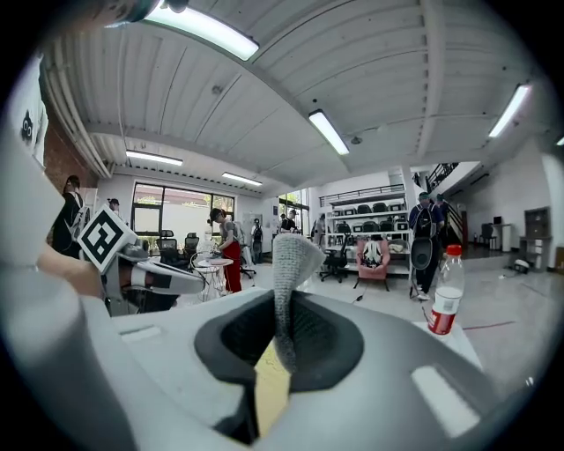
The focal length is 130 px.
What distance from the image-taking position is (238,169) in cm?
366.7

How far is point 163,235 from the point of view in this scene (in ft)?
8.28

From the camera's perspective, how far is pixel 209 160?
3011 millimetres

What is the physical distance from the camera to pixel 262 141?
2437 mm

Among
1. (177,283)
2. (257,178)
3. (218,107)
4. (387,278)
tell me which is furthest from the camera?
(257,178)

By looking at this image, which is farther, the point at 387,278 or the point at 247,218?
the point at 247,218

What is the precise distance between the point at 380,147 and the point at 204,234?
539.4 cm

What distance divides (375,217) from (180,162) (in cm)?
454.8

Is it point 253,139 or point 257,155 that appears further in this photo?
point 257,155

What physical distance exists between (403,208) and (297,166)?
283.2 centimetres

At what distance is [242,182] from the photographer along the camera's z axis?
4.72 metres

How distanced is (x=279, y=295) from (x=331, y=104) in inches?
96.63

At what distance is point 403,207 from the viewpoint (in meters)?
2.36

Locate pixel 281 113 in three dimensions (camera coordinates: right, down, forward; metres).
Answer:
(-0.017, -1.749, 1.728)

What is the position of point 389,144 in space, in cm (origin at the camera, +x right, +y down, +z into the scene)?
(234.0, -175.5, 219.8)

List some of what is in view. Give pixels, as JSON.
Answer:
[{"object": "book", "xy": [269, 388]}, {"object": "cloth", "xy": [291, 269]}]

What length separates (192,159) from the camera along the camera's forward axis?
2.84 m

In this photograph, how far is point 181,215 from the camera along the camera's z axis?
12.177 ft
